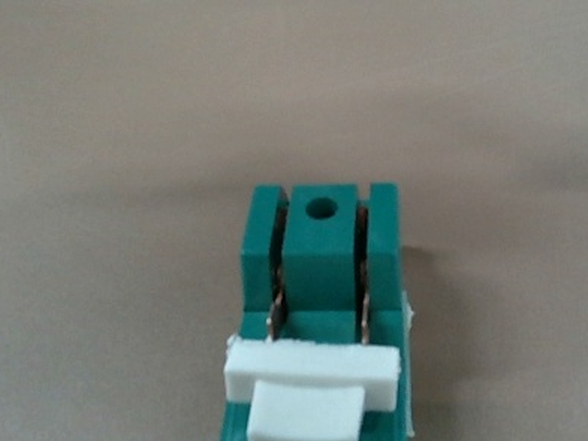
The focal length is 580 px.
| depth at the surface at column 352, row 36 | 32.2 cm |
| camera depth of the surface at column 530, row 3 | 32.8 cm |
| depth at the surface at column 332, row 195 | 16.0 cm |
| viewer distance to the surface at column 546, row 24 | 31.0 cm |
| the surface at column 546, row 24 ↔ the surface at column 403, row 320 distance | 23.7 cm |
